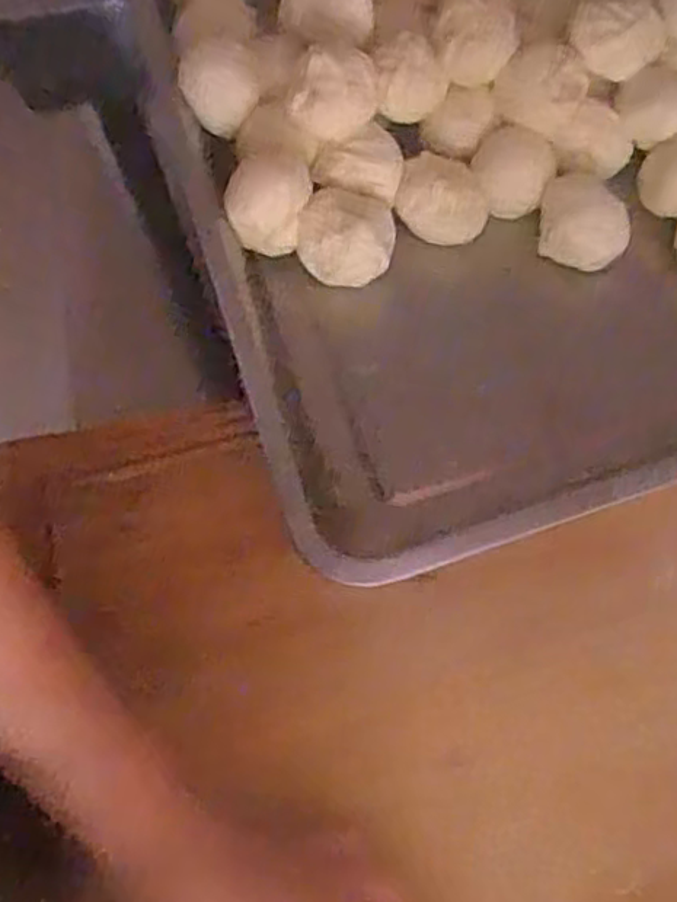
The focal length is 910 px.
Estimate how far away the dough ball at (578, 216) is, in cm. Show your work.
Opposite edges: (583, 172), (583, 272)
True size ≈ 6.0 cm
Size in pixels = 272 - 172 = 100 px
Distance from the camera = focal length × true size / size in pixels = 910 × 6.0 / 100 = 54.6 cm
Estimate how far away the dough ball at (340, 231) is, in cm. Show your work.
Opposite edges: (338, 188), (338, 287)
True size ≈ 5.8 cm
Size in pixels = 287 - 188 = 99 px
Distance from the camera = focal length × true size / size in pixels = 910 × 5.8 / 99 = 53.3 cm
